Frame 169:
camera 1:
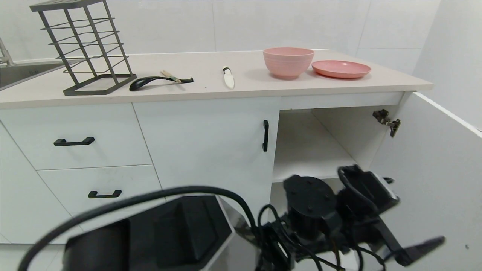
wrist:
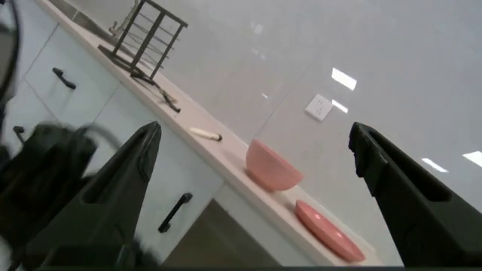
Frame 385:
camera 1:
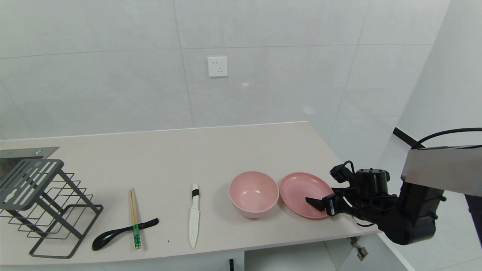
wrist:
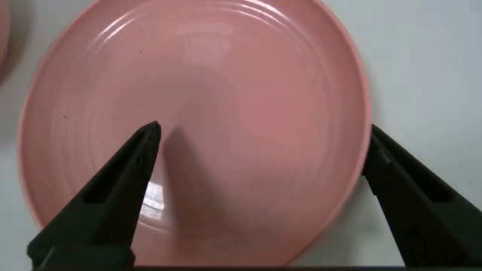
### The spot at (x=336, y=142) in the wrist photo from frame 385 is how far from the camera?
From the lens, the spot at (x=336, y=142) in the wrist photo from frame 385 is about 11.5 centimetres away.

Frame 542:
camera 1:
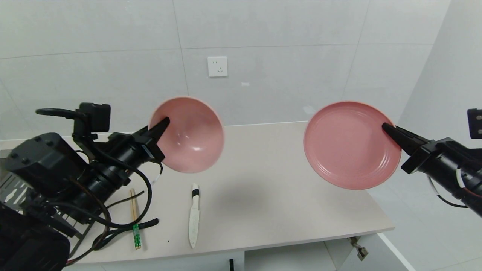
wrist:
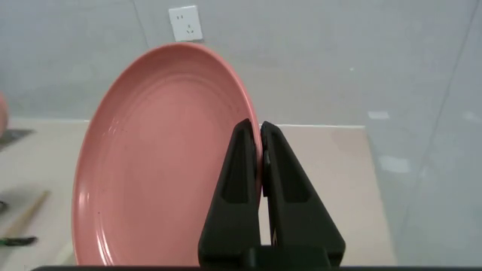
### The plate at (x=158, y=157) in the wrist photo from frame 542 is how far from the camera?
The plate at (x=158, y=157) in the wrist photo from frame 542 appears at a camera distance of 16.8 centimetres.

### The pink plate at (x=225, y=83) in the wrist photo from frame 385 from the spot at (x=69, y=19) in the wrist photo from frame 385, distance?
Measured point to point, the pink plate at (x=225, y=83) in the wrist photo from frame 385 and the spot at (x=69, y=19) in the wrist photo from frame 385 are 12.1 centimetres apart.

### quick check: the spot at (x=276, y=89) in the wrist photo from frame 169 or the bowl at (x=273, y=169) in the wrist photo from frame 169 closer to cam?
Looking at the spot at (x=276, y=89) in the wrist photo from frame 169 and the bowl at (x=273, y=169) in the wrist photo from frame 169, what sits nearer the lens is the bowl at (x=273, y=169) in the wrist photo from frame 169.

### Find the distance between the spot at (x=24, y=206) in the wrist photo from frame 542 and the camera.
The range from the camera to the spot at (x=24, y=206) in the wrist photo from frame 542 is 61.4 centimetres.

